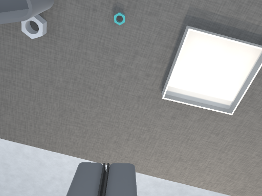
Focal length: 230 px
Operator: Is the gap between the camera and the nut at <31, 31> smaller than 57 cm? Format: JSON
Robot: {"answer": true}
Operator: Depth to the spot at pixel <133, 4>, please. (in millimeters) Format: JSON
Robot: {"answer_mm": 334}
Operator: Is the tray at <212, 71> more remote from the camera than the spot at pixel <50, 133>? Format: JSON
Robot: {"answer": false}
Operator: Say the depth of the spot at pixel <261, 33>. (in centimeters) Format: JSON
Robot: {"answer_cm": 34.7}
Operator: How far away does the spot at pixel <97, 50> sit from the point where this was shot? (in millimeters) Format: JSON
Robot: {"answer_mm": 374}
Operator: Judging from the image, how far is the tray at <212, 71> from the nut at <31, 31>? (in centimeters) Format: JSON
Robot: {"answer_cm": 30.1}
